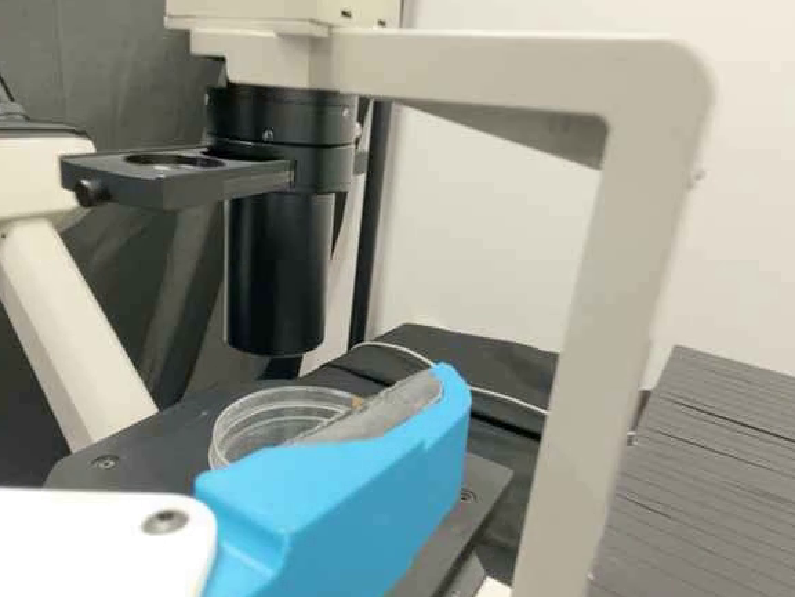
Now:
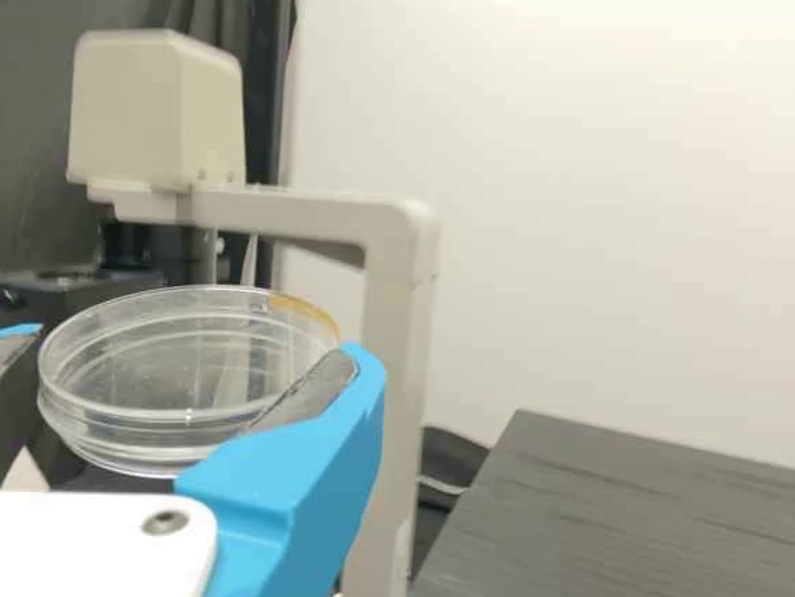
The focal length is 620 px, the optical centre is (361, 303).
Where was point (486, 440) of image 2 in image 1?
hidden
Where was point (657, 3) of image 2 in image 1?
out of view
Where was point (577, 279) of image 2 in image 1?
[757, 190]
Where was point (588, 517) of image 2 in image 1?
[788, 494]
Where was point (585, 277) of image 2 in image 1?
[769, 187]
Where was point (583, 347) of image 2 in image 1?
[753, 273]
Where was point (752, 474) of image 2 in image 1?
out of view
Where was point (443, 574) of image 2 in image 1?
[613, 560]
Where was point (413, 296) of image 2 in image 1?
[686, 205]
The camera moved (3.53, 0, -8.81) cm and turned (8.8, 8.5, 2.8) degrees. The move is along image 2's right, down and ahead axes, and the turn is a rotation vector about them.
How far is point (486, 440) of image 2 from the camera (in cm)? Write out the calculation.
Match in image 1: hidden, so can't triangulate
Estimated depth ≈ 96.9 cm
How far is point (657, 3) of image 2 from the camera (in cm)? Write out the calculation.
Match in image 1: out of view, so can't triangulate
Estimated depth ≈ 79.9 cm
